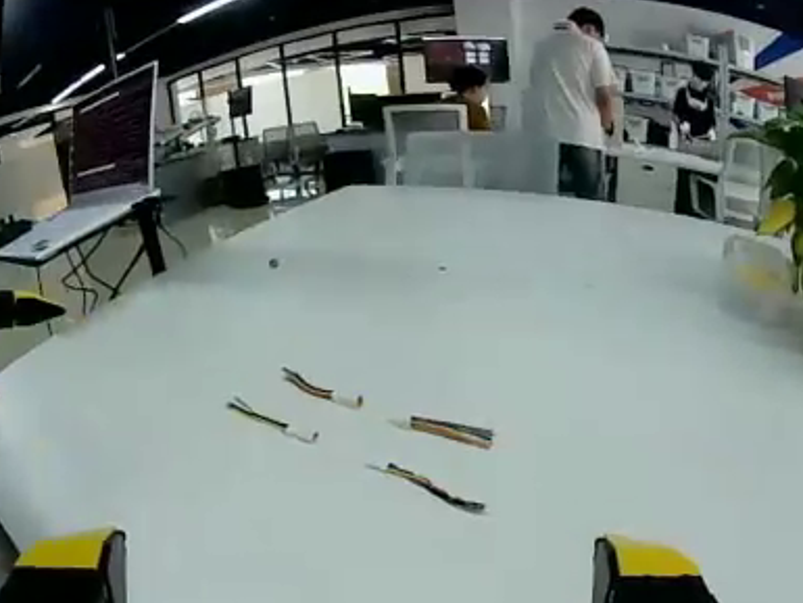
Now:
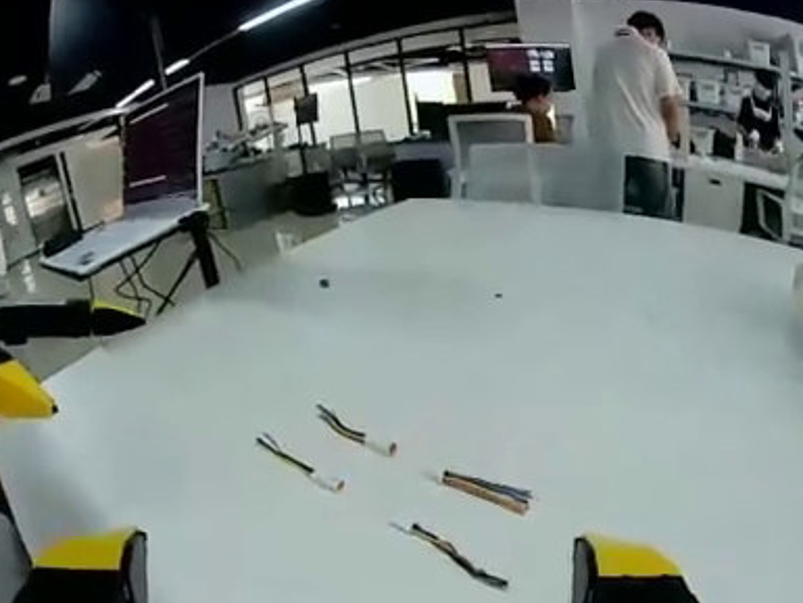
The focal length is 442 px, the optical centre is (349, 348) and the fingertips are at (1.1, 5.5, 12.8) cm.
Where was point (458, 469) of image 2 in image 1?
[424, 414]
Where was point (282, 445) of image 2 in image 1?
[253, 406]
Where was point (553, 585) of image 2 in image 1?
[528, 513]
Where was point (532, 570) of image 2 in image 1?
[506, 499]
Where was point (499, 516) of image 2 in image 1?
[467, 452]
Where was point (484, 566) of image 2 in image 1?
[460, 494]
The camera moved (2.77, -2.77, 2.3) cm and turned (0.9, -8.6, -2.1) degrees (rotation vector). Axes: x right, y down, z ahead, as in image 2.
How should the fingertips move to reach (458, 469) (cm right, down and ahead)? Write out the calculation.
Same point in image 1: (424, 414)
Lens distortion: too large to triangulate
Estimated depth ≈ 31.7 cm
Right of the camera ≈ 8.2 cm
Down from the camera ≈ 9.1 cm
From the fingertips = (right, down, depth) − fingertips = (8.2, 9.1, 31.7) − (1.1, 5.5, 12.8) = (7.1, 3.6, 18.9) cm
Is that point where the fingertips would close? no
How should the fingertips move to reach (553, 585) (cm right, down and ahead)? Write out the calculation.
Same point in image 1: (528, 513)
Lens distortion: too large to triangulate
Estimated depth ≈ 21.5 cm
Right of the camera ≈ 12.1 cm
Down from the camera ≈ 14.1 cm
From the fingertips = (right, down, depth) − fingertips = (12.1, 14.1, 21.5) − (1.1, 5.5, 12.8) = (11.0, 8.6, 8.7) cm
Is that point where the fingertips would close? no
